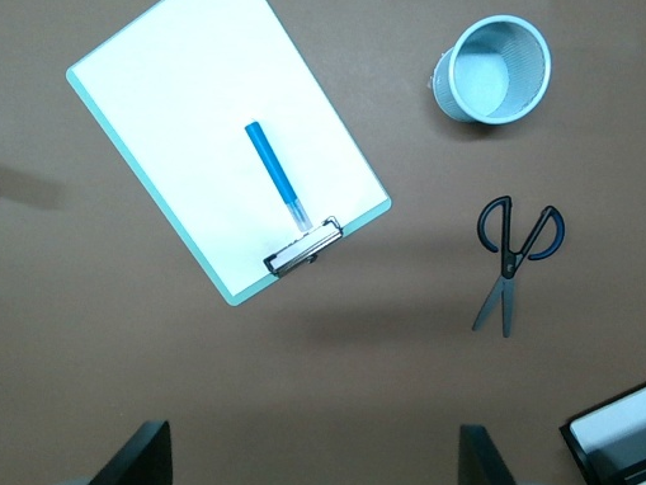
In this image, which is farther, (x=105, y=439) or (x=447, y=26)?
(x=105, y=439)

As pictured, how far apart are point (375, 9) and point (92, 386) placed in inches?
21.33

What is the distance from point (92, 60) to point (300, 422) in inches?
18.48

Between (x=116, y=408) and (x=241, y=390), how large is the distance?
15.8 cm

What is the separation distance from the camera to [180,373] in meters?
0.595

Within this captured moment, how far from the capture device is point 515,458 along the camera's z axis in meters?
0.589

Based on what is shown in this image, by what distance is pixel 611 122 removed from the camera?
1.680 ft

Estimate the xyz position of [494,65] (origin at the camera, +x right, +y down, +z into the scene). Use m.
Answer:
(0.178, -0.183, 0.503)

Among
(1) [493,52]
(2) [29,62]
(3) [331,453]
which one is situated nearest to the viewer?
(1) [493,52]

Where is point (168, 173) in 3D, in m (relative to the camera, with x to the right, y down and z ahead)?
(-0.169, -0.076, 0.552)

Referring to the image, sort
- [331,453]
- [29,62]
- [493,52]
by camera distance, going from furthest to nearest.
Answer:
1. [331,453]
2. [29,62]
3. [493,52]

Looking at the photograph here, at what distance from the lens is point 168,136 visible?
0.545 m

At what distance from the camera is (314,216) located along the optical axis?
54.9 centimetres

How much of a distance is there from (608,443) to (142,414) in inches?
22.20

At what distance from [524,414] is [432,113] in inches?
14.77

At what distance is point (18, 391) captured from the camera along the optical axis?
612 millimetres

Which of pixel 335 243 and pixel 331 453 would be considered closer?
pixel 335 243

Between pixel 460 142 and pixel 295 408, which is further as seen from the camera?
pixel 295 408

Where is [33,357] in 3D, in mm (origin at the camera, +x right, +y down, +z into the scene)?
(-347, 138, 603)

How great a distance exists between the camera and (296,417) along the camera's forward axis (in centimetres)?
59.7

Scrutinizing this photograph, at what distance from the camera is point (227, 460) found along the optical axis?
613 millimetres

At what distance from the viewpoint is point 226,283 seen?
57.0 centimetres

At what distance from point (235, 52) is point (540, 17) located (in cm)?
31.8
